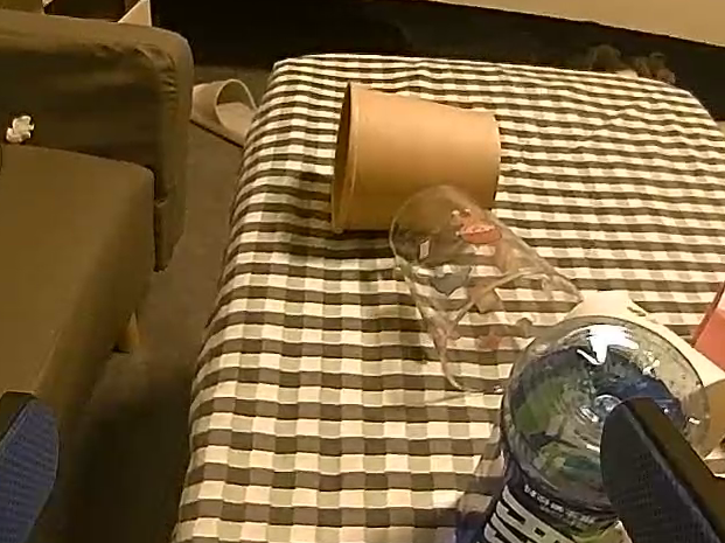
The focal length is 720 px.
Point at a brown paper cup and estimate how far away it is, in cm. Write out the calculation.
Pixel: (396, 145)
Opposite edges: (335, 156), (496, 174)
Size in the image = √((496 − 335)² + (174 − 156)²) = 162 px
Real size ≈ 9.2 cm
Depth = focal length × real size ÷ size in the image = 720 × 9.2 ÷ 162 = 40.9 cm
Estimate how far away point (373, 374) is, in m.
0.35
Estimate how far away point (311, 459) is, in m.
0.31
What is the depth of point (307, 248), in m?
0.42
